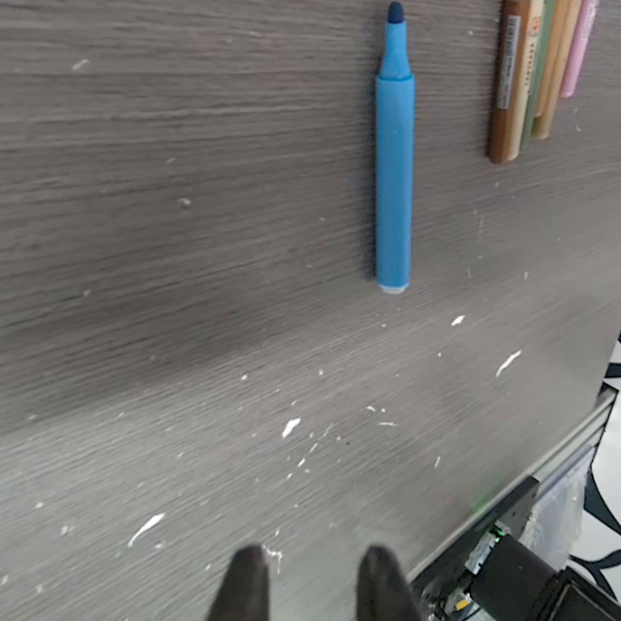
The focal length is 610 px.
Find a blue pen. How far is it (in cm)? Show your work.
Pixel: (393, 164)
Opposite edges: (395, 3), (395, 292)
Apparent size = 292 - 3 = 289 px
True size ≈ 11.9 cm
Depth = focal length × true size / apparent size = 610 × 11.9 / 289 = 25.1 cm
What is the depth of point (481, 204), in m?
0.34
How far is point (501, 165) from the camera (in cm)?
34.2
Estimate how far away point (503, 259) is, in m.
0.39
